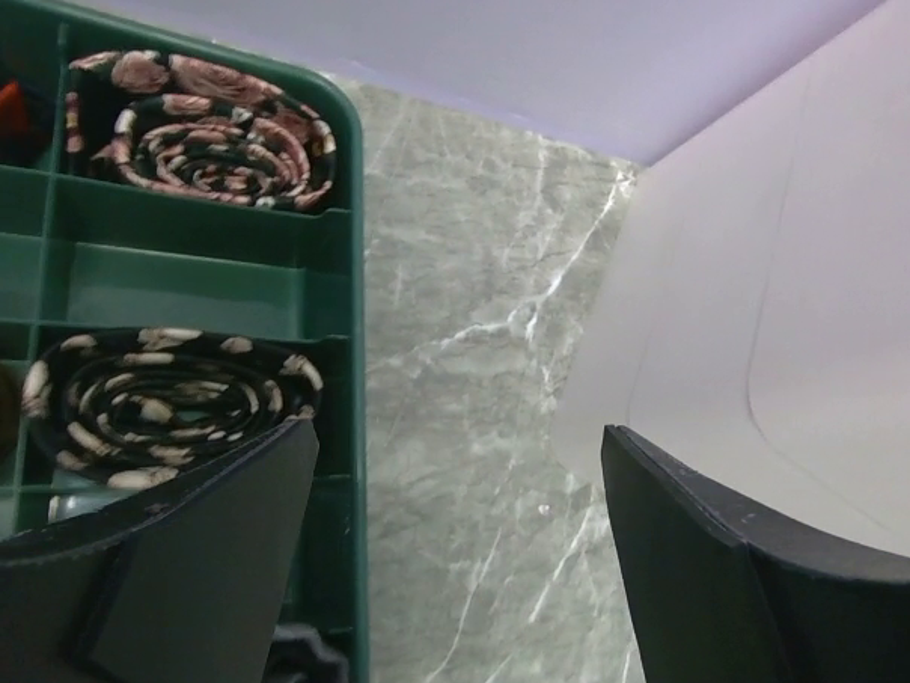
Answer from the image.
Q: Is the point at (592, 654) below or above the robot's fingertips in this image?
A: Below.
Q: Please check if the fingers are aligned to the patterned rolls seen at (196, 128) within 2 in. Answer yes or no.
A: No.
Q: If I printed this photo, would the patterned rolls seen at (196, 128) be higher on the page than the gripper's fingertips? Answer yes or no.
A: Yes.
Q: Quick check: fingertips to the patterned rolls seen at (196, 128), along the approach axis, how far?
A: 17.5 cm.
